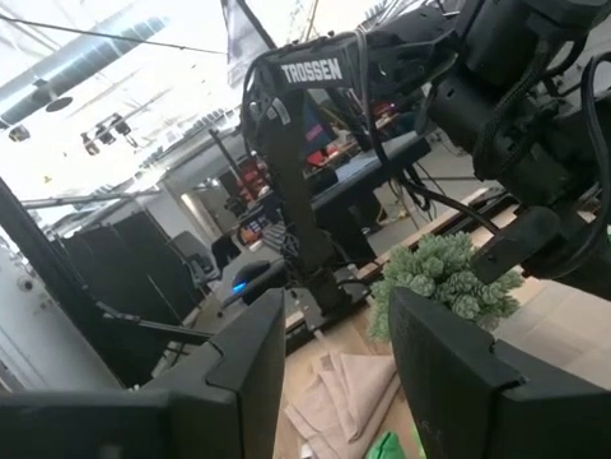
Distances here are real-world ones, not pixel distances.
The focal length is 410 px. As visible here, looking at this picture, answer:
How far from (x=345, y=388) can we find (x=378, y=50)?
36.6 centimetres

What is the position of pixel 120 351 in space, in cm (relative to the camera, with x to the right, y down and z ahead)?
(-31.8, 20.9, 70.0)

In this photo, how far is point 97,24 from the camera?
3218 millimetres

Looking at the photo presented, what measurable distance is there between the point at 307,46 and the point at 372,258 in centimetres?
82.4

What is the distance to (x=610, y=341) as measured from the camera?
364 mm

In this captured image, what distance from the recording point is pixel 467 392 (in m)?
0.07

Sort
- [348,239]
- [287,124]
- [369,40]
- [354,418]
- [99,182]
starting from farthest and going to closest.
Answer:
[99,182] > [348,239] > [287,124] > [354,418] > [369,40]

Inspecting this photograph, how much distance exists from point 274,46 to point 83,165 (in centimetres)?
412.2

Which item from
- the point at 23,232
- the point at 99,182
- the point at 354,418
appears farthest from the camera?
the point at 99,182

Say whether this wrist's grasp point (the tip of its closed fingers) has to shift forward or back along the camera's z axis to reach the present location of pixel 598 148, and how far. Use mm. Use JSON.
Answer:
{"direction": "forward", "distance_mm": 128}

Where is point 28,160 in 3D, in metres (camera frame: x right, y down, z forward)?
(-2.730, -0.684, 3.994)

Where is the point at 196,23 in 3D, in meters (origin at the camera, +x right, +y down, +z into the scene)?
(-0.953, -1.799, 3.590)

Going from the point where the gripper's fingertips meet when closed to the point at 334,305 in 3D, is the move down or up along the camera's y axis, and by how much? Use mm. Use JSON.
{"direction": "down", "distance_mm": 116}

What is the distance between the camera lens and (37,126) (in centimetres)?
393.3

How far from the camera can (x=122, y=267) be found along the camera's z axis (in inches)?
179.90

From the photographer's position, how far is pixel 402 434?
407 mm

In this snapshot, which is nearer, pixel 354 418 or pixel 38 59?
pixel 354 418

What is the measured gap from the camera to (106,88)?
429.1cm

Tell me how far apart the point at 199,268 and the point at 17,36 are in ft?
9.20

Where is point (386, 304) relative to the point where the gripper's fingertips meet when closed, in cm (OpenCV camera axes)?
(7.4, 5.7, 31.5)

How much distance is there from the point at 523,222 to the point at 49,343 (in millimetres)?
4438

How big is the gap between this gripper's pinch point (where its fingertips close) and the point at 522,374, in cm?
5.3

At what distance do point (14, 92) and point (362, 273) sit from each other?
11.613 ft

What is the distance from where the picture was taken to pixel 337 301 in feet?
2.43

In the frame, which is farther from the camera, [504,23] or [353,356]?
[353,356]

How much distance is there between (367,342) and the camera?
61.0 centimetres

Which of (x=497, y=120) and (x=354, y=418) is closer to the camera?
(x=497, y=120)
